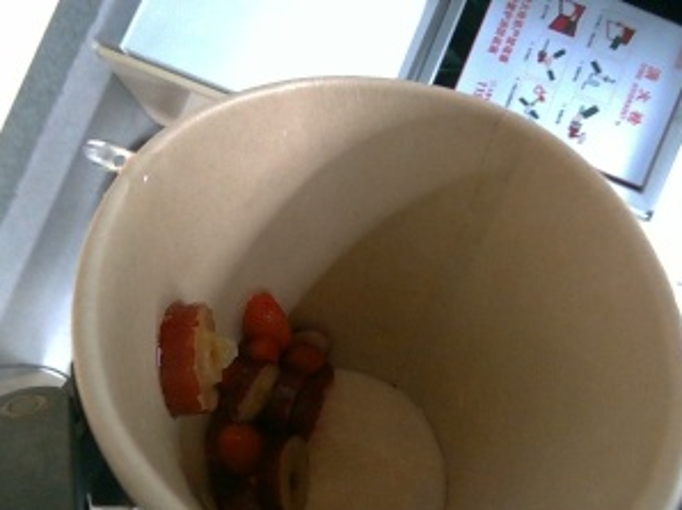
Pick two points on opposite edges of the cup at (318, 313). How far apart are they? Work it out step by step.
Actual size ~ 8.0 cm
Endpoints: (74, 313), (678, 313)
Size in the image = 678 - 74 = 604 px
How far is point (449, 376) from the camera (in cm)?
13.5
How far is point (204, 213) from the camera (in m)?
0.094
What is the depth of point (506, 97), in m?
1.426
